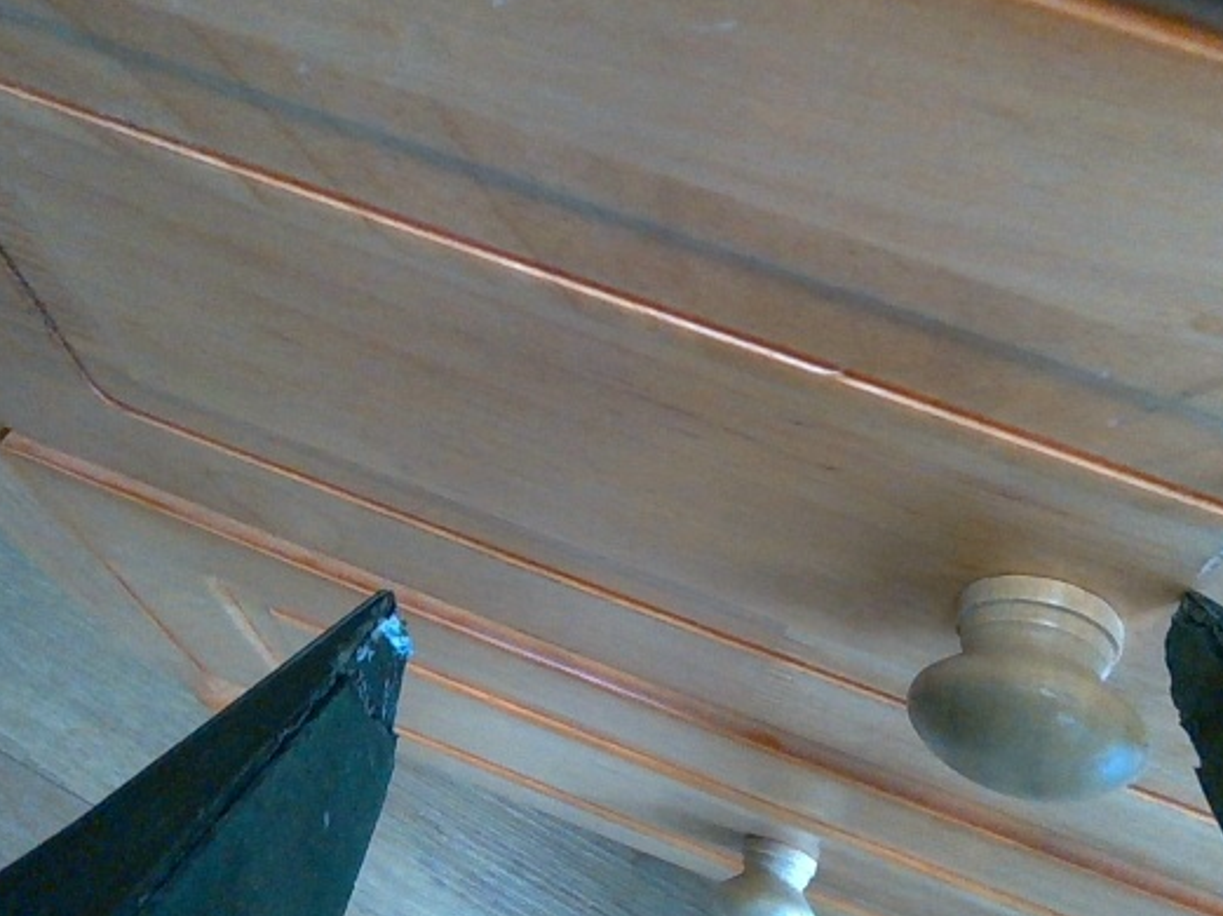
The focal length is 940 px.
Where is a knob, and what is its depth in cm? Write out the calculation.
Pixel: (1015, 712)
Endpoints: (1028, 576), (1028, 797)
Size in pixels = 797 − 576 = 221 px
Physical size ≈ 2.3 cm
Depth = focal length × physical size ÷ size in pixels = 940 × 2.3 ÷ 221 = 9.8 cm
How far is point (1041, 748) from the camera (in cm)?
9.4
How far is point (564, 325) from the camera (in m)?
0.093
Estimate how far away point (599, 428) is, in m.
0.105
